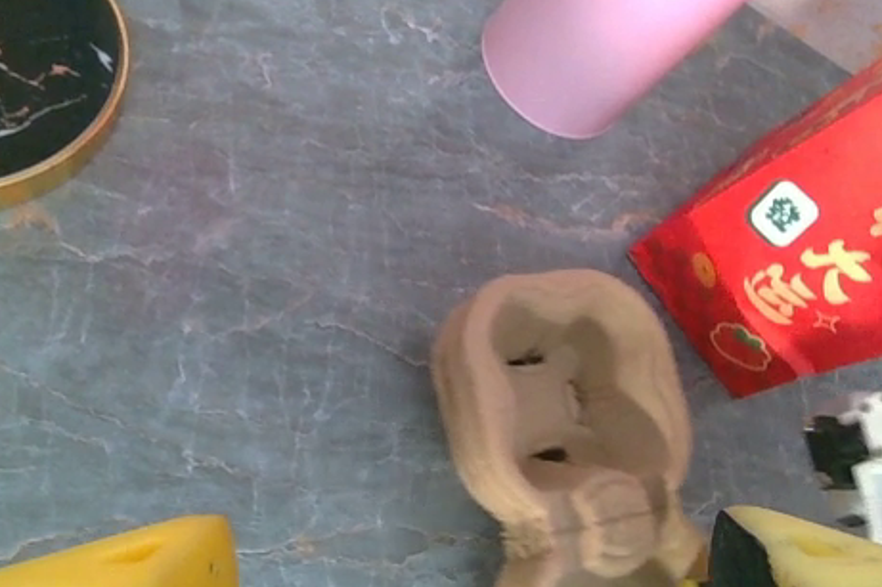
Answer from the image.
1. Horizontal alignment with the carrier at [565, 404] requires moving which way, left or right? Format: JSON
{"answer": "right"}
2. Depth estimate for the carrier at [565, 404], please. Give it in inches. Format: JSON
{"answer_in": 14.0}
